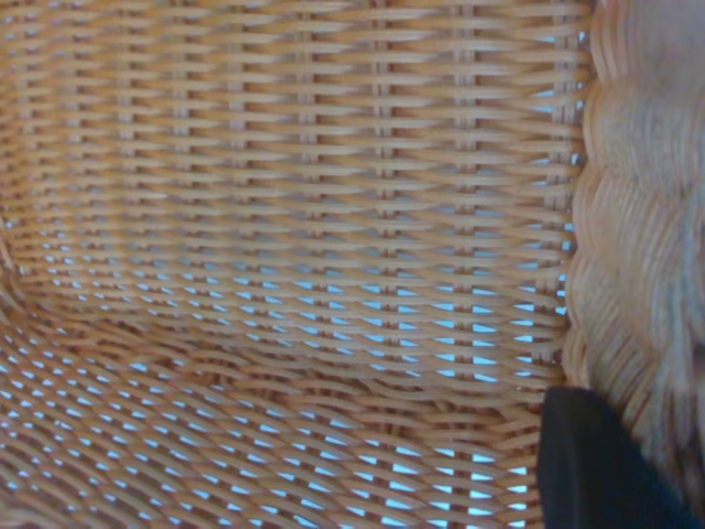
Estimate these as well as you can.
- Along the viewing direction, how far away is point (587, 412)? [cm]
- The camera is 11.3 cm from point (587, 412).
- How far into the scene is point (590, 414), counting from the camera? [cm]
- 11.2 cm or so.
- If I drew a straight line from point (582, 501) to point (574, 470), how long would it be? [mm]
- approx 9 mm
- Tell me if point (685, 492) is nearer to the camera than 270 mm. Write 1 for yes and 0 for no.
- 1
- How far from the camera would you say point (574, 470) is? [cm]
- I'd estimate 9.7 cm.
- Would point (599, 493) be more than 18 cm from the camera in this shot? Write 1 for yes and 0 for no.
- 0
